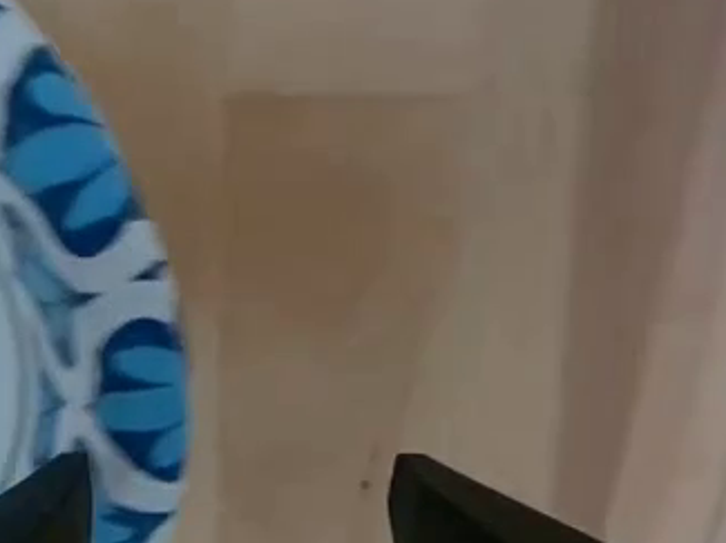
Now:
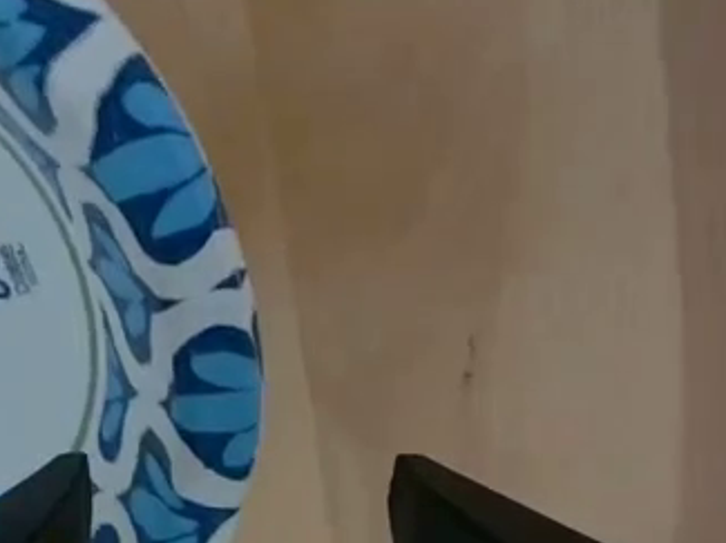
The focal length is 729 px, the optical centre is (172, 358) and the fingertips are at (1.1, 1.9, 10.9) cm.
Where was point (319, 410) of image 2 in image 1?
[224, 504]
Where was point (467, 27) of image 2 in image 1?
[417, 166]
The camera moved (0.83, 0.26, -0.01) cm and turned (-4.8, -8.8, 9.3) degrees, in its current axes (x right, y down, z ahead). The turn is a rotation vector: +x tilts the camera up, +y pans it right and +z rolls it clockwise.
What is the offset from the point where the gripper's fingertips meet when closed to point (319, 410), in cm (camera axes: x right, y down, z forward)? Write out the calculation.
In image 1: (224, 504)
Lens distortion: small
With the camera's turn undone = (224, 504) rotated by (4.8, 8.8, -9.3) degrees = (355, 425)
Shift in x = 355 - 319 = 36 px
Pixels from centre = 355 - 172 = 183 px
Depth = (focal length * move right - pixels from centre * move ahead) / shift = (729 * 0.83 - 183 * (-0.01)) / 36 = (605.07 - (-1.83)) / 36 = 606.9 / 36 = 16.9 cm
Right of the camera = (x - centre x) * depth / focal length = (319 - 172) * 16.9 / 729 = 3.4 cm
Down from the camera = (y - centre y) * depth / focal length = (410 - 358) * 16.9 / 729 = 1.2 cm
Offset = (right, down, depth) - fingertips = (3.4, 1.2, 16.9) - (1.1, 1.9, 10.9) = (2.3, -0.7, 6.0) cm
Would closing now pinch that exact spot? no
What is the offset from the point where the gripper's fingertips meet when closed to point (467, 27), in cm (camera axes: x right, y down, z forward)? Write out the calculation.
In image 1: (417, 166)
Lens distortion: small
With the camera's turn undone = (417, 166) rotated by (4.8, 8.8, -9.3) degrees = (515, 34)
Shift in x = 515 - 467 = 48 px
Pixels from centre = 515 - 172 = 343 px
Depth = (focal length * move right - pixels from centre * move ahead) / shift = (729 * 0.83 - 343 * (-0.01)) / 48 = (605.07 - (-3.43)) / 48 = 608.5 / 48 = 12.7 cm
Right of the camera = (x - centre x) * depth / focal length = (467 - 172) * 12.7 / 729 = 5.1 cm
Down from the camera = (y - centre y) * depth / focal length = (27 - 358) * 12.7 / 729 = -5.8 cm
Offset = (right, down, depth) - fingertips = (5.1, -5.8, 12.7) - (1.1, 1.9, 10.9) = (4.0, -7.7, 1.8) cm
Would closing now pinch that exact spot? no
